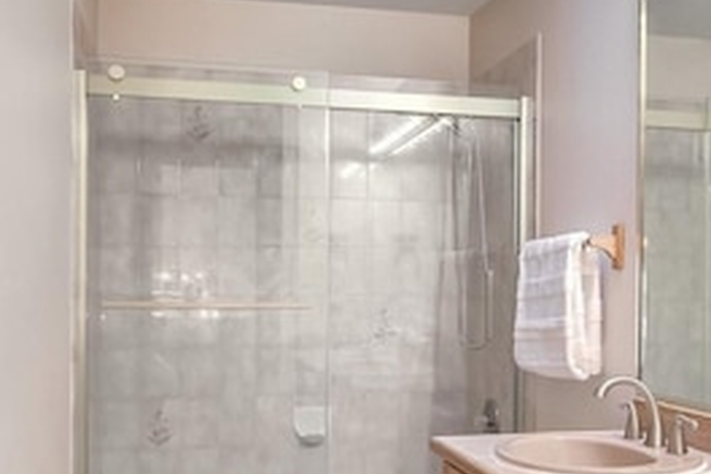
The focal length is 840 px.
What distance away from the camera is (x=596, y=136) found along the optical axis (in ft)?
8.31

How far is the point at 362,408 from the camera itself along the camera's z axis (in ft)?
11.6

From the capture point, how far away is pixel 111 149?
3.31 m

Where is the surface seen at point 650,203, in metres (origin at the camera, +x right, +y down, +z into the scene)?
(0.79, -0.09, 2.20)

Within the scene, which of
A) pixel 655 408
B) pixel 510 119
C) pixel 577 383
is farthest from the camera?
pixel 510 119

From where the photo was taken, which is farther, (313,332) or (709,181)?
(313,332)

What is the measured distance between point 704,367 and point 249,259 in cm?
197

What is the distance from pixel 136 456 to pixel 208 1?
189 cm

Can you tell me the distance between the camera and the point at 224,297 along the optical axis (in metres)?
3.42

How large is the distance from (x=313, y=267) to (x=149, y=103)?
878 millimetres

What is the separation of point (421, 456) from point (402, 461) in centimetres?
8

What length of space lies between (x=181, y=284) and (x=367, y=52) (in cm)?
130

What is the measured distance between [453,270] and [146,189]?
50.6 inches

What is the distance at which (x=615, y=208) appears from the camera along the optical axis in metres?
2.38

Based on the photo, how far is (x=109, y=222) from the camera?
3.36 meters

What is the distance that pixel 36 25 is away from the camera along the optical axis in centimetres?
222

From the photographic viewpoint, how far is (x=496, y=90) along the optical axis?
327 cm

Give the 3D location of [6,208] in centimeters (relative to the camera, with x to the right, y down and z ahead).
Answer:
(-72, -5, 186)

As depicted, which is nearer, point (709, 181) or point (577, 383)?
point (709, 181)

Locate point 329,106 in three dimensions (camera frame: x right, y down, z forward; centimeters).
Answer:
(-9, -50, 335)

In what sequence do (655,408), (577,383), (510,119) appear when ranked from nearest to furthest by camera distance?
(655,408) → (577,383) → (510,119)

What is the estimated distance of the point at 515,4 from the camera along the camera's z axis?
10.7 ft

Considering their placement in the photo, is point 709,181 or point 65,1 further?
point 65,1
